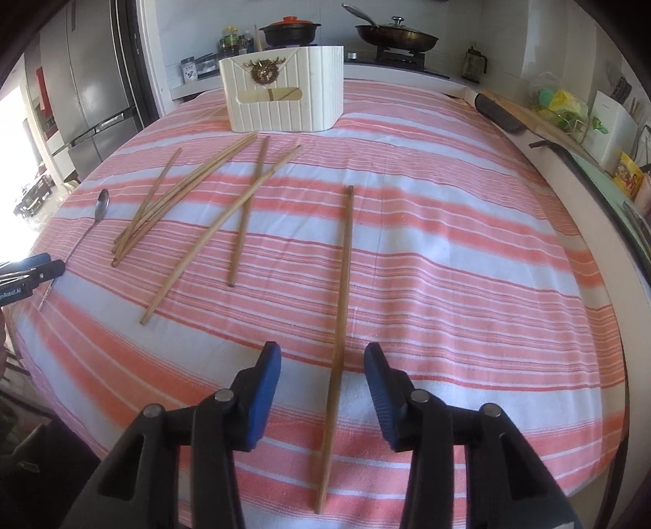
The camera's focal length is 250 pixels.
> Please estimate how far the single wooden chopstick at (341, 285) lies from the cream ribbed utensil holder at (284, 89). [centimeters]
About 27.1 centimetres, straight-line.
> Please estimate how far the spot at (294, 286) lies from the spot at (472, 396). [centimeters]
About 12.4 centimetres, straight-line.
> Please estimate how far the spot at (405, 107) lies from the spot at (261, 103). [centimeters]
About 28.4 centimetres, straight-line.
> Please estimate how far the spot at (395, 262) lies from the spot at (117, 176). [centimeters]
About 44.0 centimetres, straight-line.
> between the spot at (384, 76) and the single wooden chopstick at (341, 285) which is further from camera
The farther one is the spot at (384, 76).
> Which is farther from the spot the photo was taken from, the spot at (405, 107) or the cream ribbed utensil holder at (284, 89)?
It would be the spot at (405, 107).
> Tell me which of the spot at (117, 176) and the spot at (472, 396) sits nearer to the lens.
Looks like the spot at (472, 396).
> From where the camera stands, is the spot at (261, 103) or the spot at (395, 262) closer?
I'd say the spot at (395, 262).
